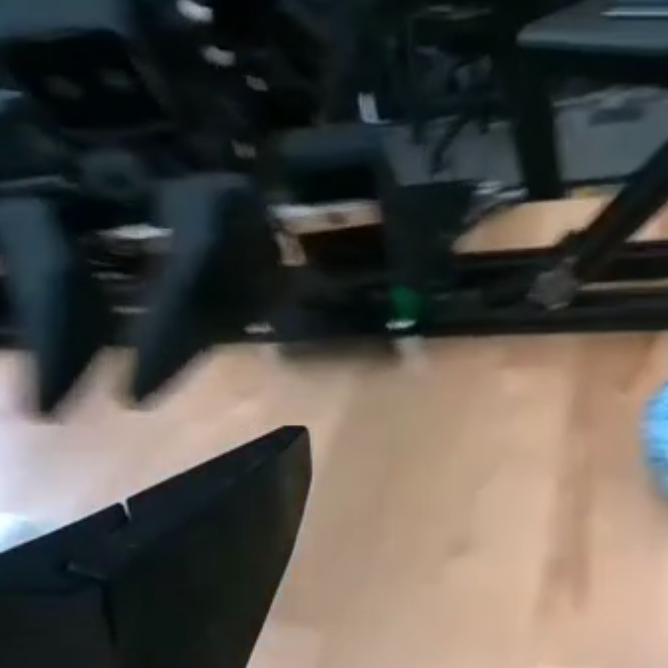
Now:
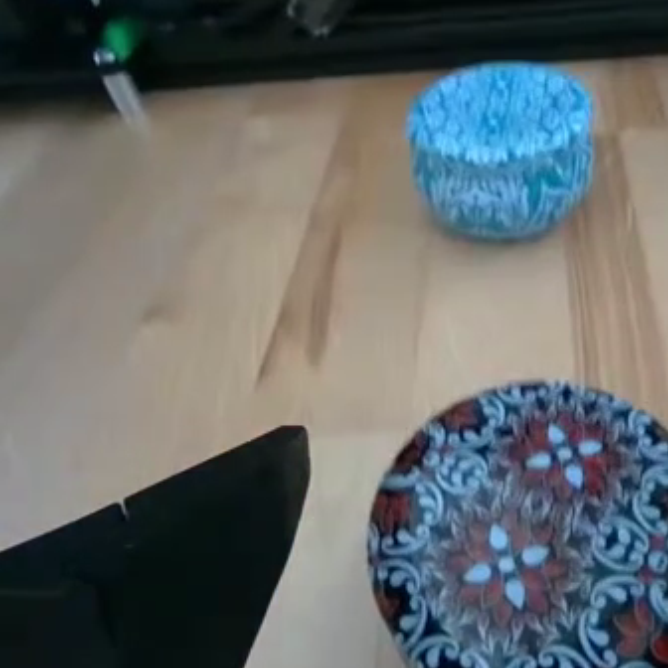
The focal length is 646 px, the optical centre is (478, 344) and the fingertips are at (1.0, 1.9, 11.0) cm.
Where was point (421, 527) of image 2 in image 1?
out of view
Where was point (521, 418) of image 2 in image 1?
out of view
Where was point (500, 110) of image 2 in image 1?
out of view
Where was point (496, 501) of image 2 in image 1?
out of view
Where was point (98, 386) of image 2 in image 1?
[427, 606]
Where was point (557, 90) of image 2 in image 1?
out of view
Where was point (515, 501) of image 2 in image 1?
out of view
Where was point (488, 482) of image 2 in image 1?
out of view
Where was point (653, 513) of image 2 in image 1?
out of view
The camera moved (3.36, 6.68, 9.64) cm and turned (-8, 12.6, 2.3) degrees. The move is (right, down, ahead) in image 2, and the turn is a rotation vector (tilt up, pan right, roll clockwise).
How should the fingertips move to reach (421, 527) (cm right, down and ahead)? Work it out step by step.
Match in image 1: out of view, so can't triangulate
Estimated depth ≈ 10.9 cm
Right of the camera = (x - centre x) × depth / focal length = (421 - 478) × 10.9 / 646 = -1.0 cm
Down from the camera = (y - centre y) × depth / focal length = (527 - 344) × 10.9 / 646 = 3.1 cm
From the fingertips = (right, down, depth) - fingertips = (-1.0, 3.1, 10.9) - (1.0, 1.9, 11.0) = (-2.0, 1.2, -0.1) cm
Between the fingers? maybe
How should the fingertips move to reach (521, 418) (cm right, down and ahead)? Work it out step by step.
Match in image 1: out of view, so can't triangulate
Estimated depth ≈ 12.3 cm
Right of the camera = (x - centre x) × depth / focal length = (521 - 478) × 12.3 / 646 = 0.8 cm
Down from the camera = (y - centre y) × depth / focal length = (418 - 344) × 12.3 / 646 = 1.4 cm
From the fingertips = (right, down, depth) - fingertips = (0.8, 1.4, 12.3) - (1.0, 1.9, 11.0) = (-0.2, -0.5, 1.3) cm
Between the fingers? maybe
